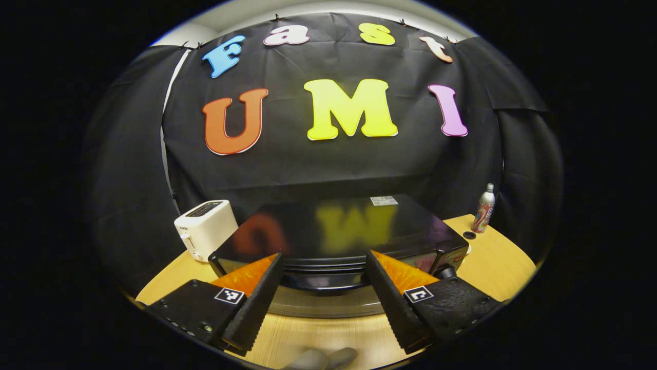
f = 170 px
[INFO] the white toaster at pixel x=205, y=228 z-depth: 329 mm
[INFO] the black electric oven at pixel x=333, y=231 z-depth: 202 mm
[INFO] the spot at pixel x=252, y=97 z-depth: 504 mm
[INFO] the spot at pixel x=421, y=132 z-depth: 533 mm
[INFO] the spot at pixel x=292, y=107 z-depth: 526 mm
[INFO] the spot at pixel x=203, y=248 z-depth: 314 mm
